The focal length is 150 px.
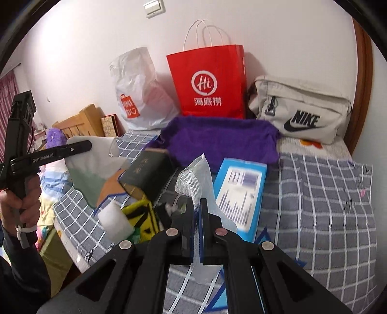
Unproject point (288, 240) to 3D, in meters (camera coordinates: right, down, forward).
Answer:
(0.159, 0.131, 0.197)

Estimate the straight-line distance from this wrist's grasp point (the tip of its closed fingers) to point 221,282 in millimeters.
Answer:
162

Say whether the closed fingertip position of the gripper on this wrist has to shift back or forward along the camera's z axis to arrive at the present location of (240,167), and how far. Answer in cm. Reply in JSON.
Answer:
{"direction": "forward", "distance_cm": 14.1}

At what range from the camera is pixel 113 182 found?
1.270ft

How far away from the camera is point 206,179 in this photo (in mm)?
139

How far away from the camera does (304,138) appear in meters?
0.377

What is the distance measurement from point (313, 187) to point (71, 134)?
73.68 inches

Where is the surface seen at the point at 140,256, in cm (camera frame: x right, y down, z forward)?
(-2.9, 4.8, 6.3)

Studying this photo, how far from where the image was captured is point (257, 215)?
0.664ft

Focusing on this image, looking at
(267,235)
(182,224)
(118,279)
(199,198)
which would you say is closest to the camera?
(118,279)

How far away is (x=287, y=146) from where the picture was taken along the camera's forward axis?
0.373m

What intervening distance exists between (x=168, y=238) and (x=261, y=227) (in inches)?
8.77

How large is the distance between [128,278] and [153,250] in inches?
0.80

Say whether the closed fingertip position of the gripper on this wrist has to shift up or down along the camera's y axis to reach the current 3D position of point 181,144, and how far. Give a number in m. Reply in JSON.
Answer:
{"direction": "up", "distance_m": 0.096}

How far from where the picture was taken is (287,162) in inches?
12.78

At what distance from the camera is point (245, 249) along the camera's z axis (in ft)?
0.207

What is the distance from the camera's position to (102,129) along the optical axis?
2.962ft

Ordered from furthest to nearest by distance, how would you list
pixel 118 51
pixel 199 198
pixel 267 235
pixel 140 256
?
1. pixel 118 51
2. pixel 267 235
3. pixel 199 198
4. pixel 140 256

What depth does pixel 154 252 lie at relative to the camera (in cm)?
6.1

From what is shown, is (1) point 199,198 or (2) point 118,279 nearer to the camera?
(2) point 118,279

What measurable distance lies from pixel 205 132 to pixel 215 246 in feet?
1.420

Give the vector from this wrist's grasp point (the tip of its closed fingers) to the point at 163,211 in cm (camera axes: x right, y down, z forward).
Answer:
(-6.5, 5.7, 14.8)

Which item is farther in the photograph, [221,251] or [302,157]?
[302,157]

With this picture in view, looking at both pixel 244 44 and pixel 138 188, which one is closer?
pixel 138 188

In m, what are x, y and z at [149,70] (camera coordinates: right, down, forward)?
(-0.159, -0.318, 0.414)

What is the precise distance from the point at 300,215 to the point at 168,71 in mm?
663

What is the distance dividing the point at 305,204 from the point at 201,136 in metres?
0.355
